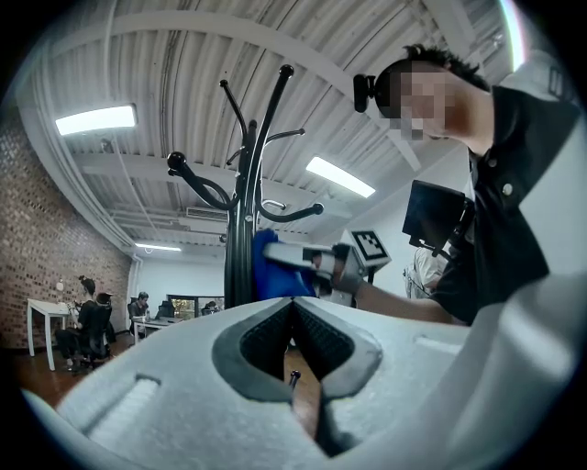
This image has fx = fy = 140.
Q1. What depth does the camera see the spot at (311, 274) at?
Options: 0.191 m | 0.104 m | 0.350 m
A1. 0.191 m

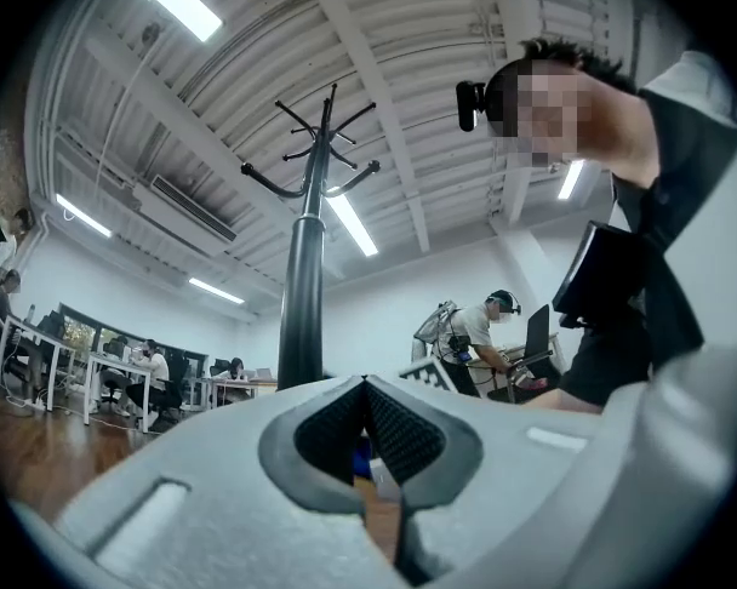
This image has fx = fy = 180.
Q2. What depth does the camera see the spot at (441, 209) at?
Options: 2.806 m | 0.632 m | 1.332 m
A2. 2.806 m

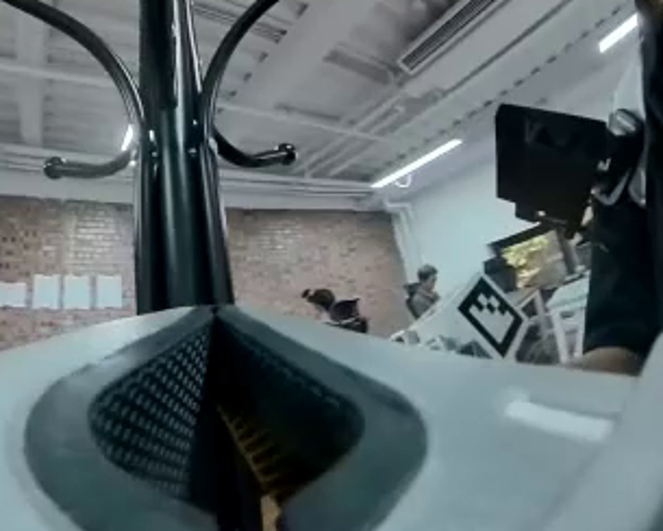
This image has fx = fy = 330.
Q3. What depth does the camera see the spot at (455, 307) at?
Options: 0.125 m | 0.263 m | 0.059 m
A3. 0.263 m

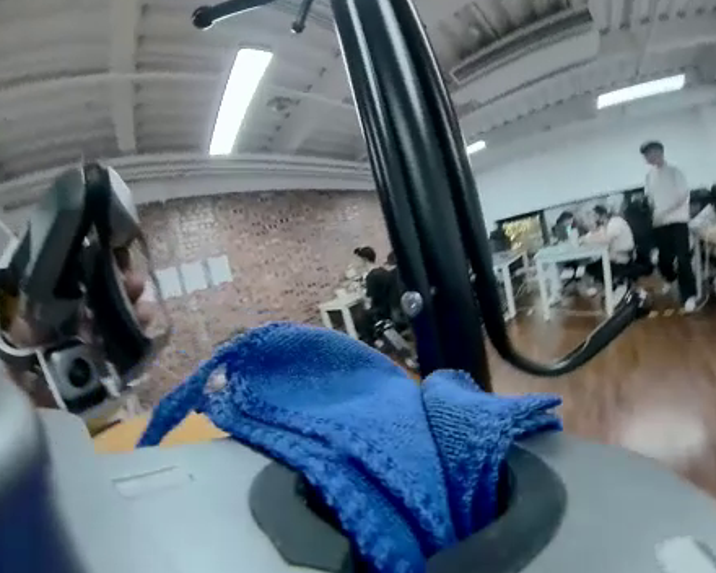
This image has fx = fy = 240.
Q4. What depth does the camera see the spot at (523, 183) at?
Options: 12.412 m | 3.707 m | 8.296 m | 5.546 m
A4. 3.707 m

